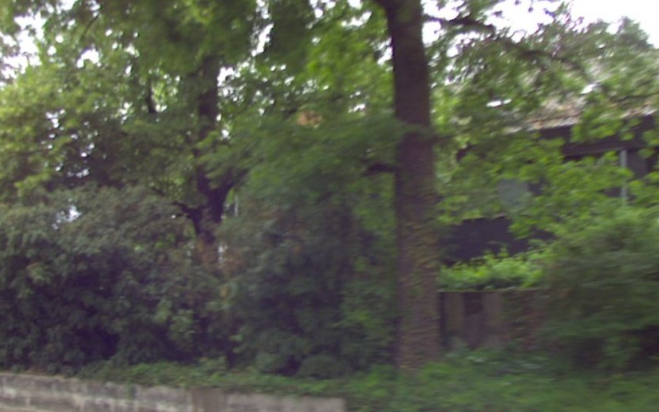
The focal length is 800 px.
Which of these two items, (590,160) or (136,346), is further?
(590,160)

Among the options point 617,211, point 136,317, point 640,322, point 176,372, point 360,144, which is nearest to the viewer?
point 640,322

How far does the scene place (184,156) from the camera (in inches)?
660

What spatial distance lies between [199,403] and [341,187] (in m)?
3.60

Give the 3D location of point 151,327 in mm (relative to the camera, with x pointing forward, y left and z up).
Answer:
(12581, 2877, -1896)

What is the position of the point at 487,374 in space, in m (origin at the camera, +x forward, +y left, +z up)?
(10.57, -2.04, -2.14)

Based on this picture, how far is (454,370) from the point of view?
33.4 feet

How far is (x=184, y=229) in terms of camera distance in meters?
11.9

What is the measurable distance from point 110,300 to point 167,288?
40.5 inches

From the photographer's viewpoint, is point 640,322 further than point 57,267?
No

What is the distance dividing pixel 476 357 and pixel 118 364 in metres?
5.81

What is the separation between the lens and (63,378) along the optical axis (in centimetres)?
1352

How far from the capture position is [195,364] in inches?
505

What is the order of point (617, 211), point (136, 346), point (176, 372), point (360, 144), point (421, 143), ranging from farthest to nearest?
point (617, 211)
point (136, 346)
point (176, 372)
point (421, 143)
point (360, 144)

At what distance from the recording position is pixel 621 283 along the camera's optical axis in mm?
9222

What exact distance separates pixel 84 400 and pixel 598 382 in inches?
321

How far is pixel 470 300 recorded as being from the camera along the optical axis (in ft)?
41.7

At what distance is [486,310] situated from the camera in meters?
12.6

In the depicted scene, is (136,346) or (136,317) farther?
(136,317)

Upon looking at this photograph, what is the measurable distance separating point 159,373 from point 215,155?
5.50 metres

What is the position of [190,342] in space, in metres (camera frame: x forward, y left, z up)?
(12.25, 2.19, -2.08)

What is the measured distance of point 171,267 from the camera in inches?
489

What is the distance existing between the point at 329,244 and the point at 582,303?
3.44m
